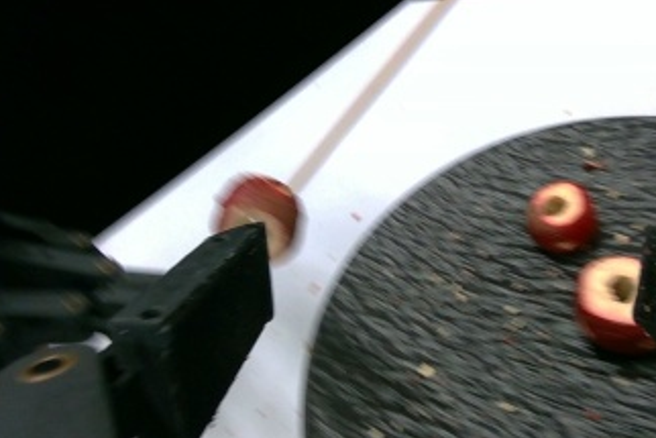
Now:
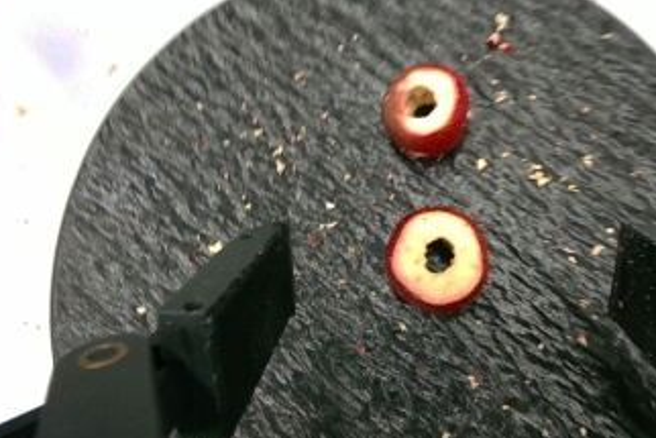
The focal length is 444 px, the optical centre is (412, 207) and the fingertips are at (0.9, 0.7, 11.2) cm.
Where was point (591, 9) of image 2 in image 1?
[652, 120]
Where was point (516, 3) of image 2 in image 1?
[593, 138]
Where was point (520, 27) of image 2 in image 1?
[604, 150]
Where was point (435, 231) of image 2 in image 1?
[611, 273]
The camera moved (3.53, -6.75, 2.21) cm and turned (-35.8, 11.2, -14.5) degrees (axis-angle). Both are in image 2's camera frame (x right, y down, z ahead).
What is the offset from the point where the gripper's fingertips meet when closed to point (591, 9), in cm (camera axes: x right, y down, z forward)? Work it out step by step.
In image 1: (652, 120)
Lens distortion: small
Without the rotation = (652, 120) rotated by (35.8, -11.2, 14.5) degrees = (664, -147)
Disparity in y = -147 - 9 = -156 px
Pixels from centre = -147 - 207 = -354 px
Depth = (focal length * move down - pixels from centre * move ahead) / disparity = (444 * (-6.75) - (-354) * 2.21) / (-156) = (-2997 - (-782.34)) / (-156) = -2214.66 / (-156) = 14.2 cm
Right of the camera = (x - centre x) * depth / focal length = (591 - 412) * 14.2 / 444 = 5.7 cm
Down from the camera = (y - centre y) * depth / focal length = (9 - 207) * 14.2 / 444 = -6.3 cm
Offset = (right, down, depth) - fingertips = (5.7, -6.3, 14.2) - (0.9, 0.7, 11.2) = (4.8, -7.0, 3.0) cm
Would the fingertips close on that exact spot? no
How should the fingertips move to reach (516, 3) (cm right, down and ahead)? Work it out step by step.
In image 1: (593, 138)
Lens distortion: small
Without the rotation = (593, 138) rotated by (35.8, -11.2, 14.5) degrees = (592, -147)
Disparity in y = -147 - 3 = -150 px
Pixels from centre = -147 - 207 = -354 px
Depth = (focal length * move down - pixels from centre * move ahead) / disparity = (444 * (-6.75) - (-354) * 2.21) / (-150) = (-2997 - (-782.34)) / (-150) = -2214.66 / (-150) = 14.8 cm
Right of the camera = (x - centre x) * depth / focal length = (516 - 412) * 14.8 / 444 = 3.5 cm
Down from the camera = (y - centre y) * depth / focal length = (3 - 207) * 14.8 / 444 = -6.8 cm
Offset = (right, down, depth) - fingertips = (3.5, -6.8, 14.8) - (0.9, 0.7, 11.2) = (2.6, -7.5, 3.6) cm
Would the fingertips close on that exact spot? no
